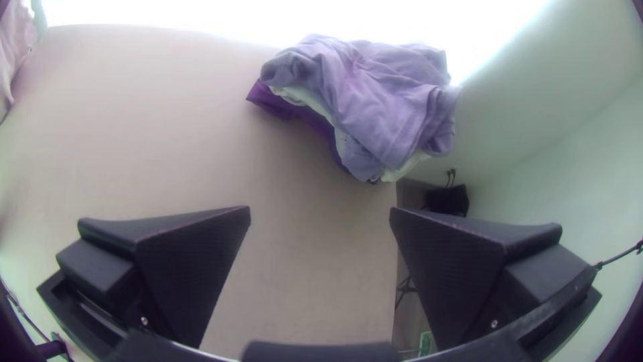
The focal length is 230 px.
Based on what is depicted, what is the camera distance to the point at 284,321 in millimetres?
258

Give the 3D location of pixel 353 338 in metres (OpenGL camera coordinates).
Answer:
(0.050, -0.291, -0.273)

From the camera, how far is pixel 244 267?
27.5 centimetres

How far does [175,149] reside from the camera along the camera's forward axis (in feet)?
1.00

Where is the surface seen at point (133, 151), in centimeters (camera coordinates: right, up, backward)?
(-29.9, 0.3, -27.4)

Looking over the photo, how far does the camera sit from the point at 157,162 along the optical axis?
285 millimetres

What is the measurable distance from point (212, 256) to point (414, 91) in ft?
0.93

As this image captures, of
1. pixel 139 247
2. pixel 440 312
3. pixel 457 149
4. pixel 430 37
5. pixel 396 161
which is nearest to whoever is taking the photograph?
pixel 139 247

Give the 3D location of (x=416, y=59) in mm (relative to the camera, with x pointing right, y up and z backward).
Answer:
(132, 131, -284)

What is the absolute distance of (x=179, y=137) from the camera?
12.38 inches

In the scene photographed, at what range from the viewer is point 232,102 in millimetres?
376

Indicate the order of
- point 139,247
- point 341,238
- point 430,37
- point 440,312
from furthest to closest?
point 430,37
point 341,238
point 440,312
point 139,247

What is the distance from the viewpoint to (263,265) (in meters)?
0.29

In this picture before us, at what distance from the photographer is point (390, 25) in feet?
1.87

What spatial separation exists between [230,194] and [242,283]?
0.425 feet

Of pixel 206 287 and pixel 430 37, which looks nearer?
pixel 206 287

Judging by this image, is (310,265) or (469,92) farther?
(469,92)

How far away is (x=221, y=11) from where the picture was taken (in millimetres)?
542

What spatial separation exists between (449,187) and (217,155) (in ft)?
5.31

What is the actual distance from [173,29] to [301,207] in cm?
49.1

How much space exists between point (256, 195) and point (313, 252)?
11.9cm

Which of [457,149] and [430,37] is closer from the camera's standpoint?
[430,37]

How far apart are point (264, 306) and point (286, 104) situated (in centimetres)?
31.0
